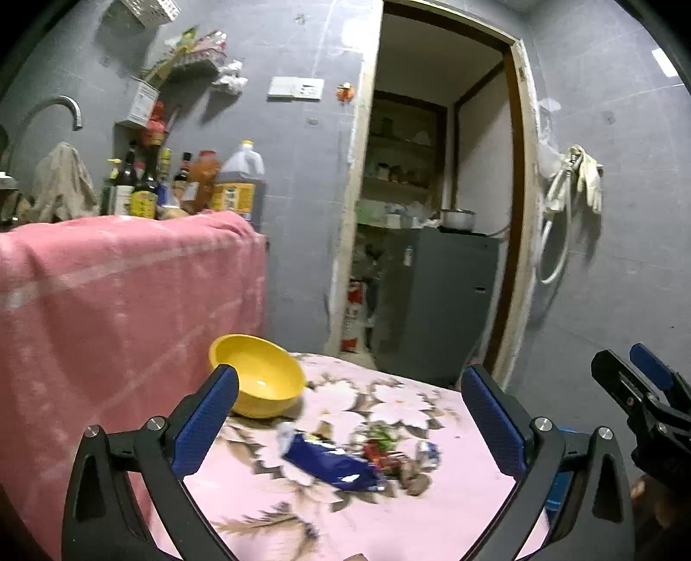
(1) Could you estimate how far the surface at column 159, row 288 is from the camera?
[A] 15.4 centimetres [B] 42.2 centimetres [C] 30.2 centimetres [D] 21.5 centimetres
Solution: D
(2) Tell me which of the surface at column 442, row 75 and the surface at column 281, row 444 is more distant from the lens.
[A] the surface at column 281, row 444 [B] the surface at column 442, row 75
Solution: B
(3) Identify whichever of the surface at column 296, row 468 and the surface at column 400, row 352 lies farther from the camera.
[A] the surface at column 400, row 352 [B] the surface at column 296, row 468
Solution: A
